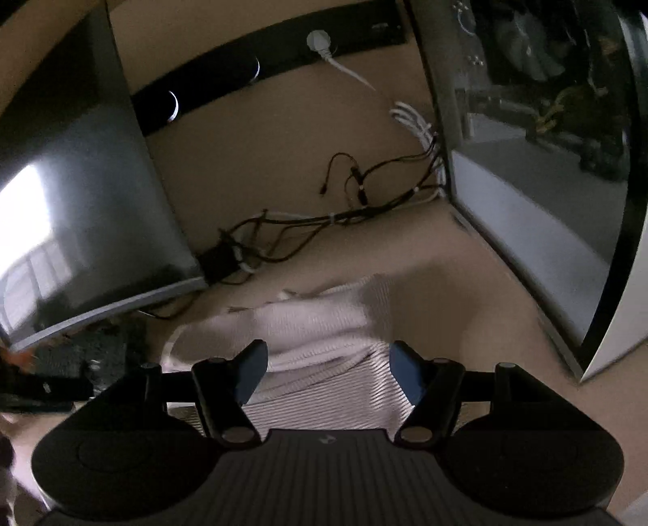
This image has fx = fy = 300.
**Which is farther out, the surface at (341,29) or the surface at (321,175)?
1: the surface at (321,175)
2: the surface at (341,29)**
1

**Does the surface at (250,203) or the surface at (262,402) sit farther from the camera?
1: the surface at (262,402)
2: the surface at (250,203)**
2

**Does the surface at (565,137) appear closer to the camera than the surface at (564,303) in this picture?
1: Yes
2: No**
1

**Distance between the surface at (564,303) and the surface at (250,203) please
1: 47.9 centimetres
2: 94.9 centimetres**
1

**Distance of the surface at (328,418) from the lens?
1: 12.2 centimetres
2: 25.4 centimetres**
2

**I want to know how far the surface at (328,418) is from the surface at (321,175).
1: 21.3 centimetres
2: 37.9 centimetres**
2

